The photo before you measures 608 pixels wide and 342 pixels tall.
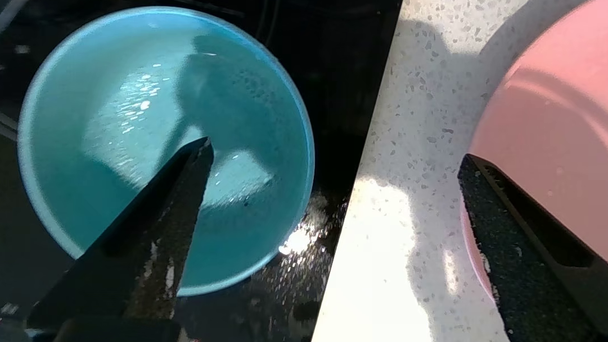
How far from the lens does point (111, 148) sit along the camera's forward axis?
0.175m

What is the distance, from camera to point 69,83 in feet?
0.496

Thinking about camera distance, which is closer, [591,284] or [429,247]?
[591,284]

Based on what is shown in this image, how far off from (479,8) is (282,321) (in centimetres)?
19.5

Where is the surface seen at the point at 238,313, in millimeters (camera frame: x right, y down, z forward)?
(-37, 79, 203)

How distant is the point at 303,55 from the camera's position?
7.39 inches

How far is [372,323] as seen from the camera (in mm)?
209

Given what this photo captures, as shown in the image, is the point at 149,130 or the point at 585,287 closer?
the point at 585,287

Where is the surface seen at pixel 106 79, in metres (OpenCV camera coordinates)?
(-0.089, -0.041, 0.163)

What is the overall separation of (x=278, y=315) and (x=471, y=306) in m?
0.111

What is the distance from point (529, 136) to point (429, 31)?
0.076 metres

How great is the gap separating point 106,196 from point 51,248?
52 millimetres

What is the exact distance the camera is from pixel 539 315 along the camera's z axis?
0.079 m

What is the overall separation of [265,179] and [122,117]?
0.075 m

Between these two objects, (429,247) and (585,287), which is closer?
(585,287)

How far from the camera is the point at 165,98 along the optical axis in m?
0.176

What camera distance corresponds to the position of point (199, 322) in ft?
0.664

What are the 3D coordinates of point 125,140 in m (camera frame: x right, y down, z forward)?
(-0.087, -0.015, 0.177)

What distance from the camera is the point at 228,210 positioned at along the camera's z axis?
187 millimetres

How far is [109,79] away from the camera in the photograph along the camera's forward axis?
164 mm

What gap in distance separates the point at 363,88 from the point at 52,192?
15.2cm
